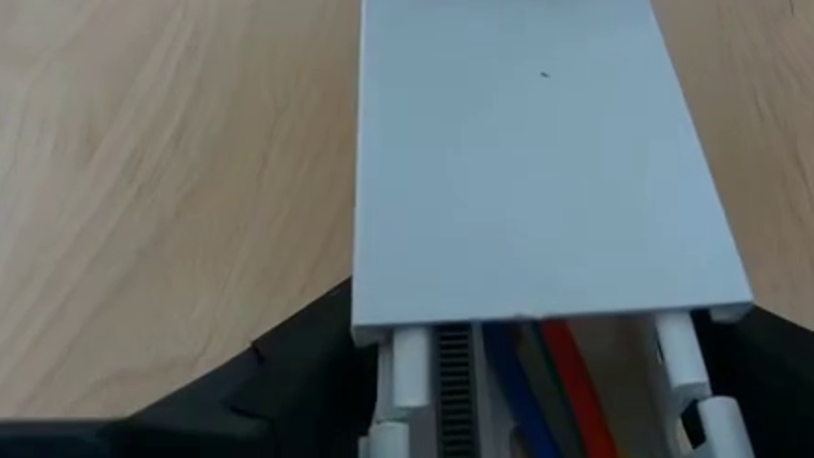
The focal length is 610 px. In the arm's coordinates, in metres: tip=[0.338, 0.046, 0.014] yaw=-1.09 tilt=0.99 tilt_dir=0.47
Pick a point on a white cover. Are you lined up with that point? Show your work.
White cover: pixel (533, 129)
Going straight down, the gripper lands at: (529, 296)
Gap right in the picture ≈ -0.001 m
Gap up in the picture ≈ 0.011 m
Picture right, in the arm's axes = (cos(yaw), sin(yaw)) = (cos(-1.09), sin(-1.09)) = (0.462, -0.887)
Picture up, in the arm's axes = (-sin(yaw), cos(yaw)) = (0.887, 0.462)
Move = gap right × picture right + gap up × picture up = -0.001 × (0.462, -0.887) + 0.011 × (0.887, 0.462) = (0.009, 0.006) m
Goal = tip + move = (0.338, 0.046) + (0.009, 0.006) = (0.347, 0.052) m
Length of the move = √(0.009² + 0.006²) = 0.011 m
Lined up (within 0.02 m)? 0.011 < 0.02, so yes
